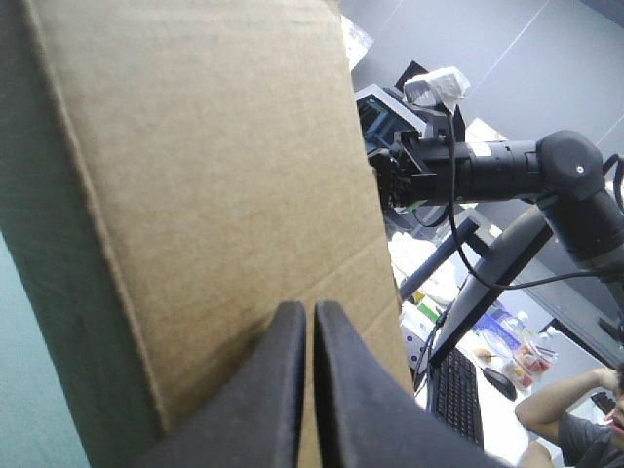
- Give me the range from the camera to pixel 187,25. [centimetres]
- 10.4 centimetres
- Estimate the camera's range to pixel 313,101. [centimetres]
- 14.5 centimetres
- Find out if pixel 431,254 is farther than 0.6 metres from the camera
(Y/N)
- Y
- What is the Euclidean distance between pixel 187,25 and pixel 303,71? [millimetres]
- 44 millimetres
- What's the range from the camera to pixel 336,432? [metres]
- 0.069 metres
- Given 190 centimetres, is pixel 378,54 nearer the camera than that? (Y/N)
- N
